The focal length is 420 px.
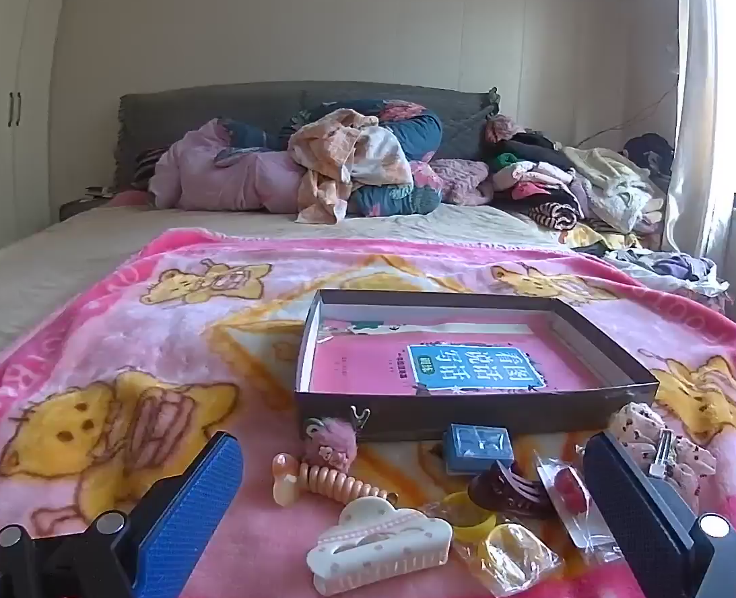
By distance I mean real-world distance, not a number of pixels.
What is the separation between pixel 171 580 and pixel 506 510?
197 mm

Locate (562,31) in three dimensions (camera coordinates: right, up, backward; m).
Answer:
(1.198, 1.767, -2.067)

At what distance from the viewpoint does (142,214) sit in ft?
4.658

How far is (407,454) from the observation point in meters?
0.274

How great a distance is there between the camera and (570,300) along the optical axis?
1.971ft

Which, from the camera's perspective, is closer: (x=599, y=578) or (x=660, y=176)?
(x=599, y=578)

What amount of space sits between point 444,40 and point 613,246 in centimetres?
155.1

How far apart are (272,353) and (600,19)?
3.017 metres

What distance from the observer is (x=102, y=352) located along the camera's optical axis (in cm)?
38.2

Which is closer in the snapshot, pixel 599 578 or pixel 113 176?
pixel 599 578

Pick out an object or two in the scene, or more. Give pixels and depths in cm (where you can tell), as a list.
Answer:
- shallow dark box [607,396]: 28.2 cm
- pink pompom [334,444]: 24.2 cm
- peach spiral hair tie [324,484]
- pink blanket [75,333]: 40.3 cm
- small blue box [477,447]: 24.8 cm

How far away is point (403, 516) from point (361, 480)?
5.6cm

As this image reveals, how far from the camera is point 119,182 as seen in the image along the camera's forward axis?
6.615 ft

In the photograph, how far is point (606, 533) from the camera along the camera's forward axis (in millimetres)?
190

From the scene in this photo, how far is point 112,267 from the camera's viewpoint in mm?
769

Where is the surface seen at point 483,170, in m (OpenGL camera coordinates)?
(0.535, 0.620, -1.857)

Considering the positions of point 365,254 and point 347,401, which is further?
point 365,254

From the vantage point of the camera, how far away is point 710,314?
487mm
